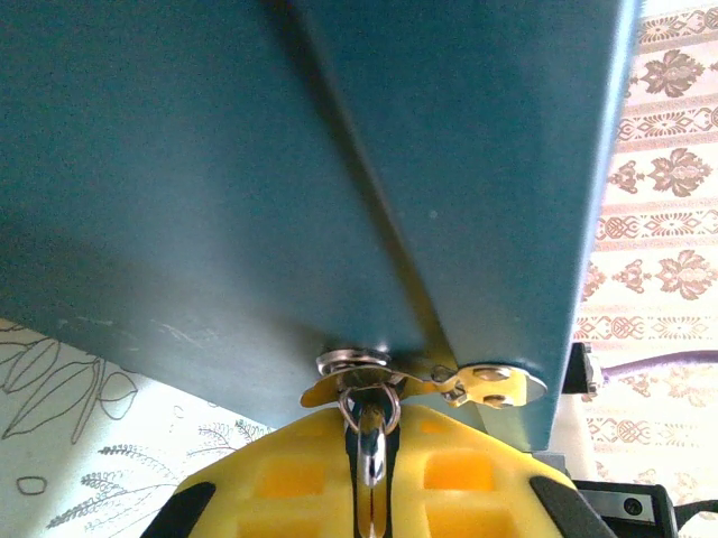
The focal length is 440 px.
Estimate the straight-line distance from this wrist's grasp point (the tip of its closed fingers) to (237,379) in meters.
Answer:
0.033

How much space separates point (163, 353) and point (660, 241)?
0.680 metres

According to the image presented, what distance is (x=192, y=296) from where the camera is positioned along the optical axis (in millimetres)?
67

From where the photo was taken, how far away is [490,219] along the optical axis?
0.045 metres

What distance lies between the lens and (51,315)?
7.4cm

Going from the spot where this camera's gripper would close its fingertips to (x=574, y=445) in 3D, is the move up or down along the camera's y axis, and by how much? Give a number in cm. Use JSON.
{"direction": "down", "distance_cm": 4.1}

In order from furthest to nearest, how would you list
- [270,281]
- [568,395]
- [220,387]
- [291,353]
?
1. [568,395]
2. [220,387]
3. [291,353]
4. [270,281]

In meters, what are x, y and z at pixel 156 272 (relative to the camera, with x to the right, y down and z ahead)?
(-0.029, 0.000, 0.062)

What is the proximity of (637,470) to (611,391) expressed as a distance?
10.6 centimetres

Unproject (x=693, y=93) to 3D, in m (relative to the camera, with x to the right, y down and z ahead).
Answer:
(0.455, -0.242, 0.595)

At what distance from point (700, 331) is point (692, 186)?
195mm

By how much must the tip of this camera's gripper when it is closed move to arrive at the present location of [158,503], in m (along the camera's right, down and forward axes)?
(-0.049, 0.020, 0.007)

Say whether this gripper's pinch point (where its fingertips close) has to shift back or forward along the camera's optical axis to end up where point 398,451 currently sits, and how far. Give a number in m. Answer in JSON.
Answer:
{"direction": "back", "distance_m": 0.022}

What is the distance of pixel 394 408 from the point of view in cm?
7.5

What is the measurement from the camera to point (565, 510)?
0.056 m

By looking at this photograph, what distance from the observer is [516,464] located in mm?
67

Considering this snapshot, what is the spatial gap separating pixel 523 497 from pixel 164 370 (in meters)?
0.076

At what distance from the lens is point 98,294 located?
6.8 cm

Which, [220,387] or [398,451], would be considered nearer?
[398,451]

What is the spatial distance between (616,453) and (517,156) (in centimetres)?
69.9

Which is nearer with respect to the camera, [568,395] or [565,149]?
[565,149]

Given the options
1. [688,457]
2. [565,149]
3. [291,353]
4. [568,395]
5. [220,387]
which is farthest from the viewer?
[688,457]

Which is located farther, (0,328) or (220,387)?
(220,387)

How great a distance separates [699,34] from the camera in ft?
1.959

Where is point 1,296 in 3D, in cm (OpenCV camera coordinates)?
(-5.7, 0.4, 6.8)

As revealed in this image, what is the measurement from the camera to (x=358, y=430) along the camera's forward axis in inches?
2.76

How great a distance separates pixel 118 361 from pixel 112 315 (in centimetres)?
2.2
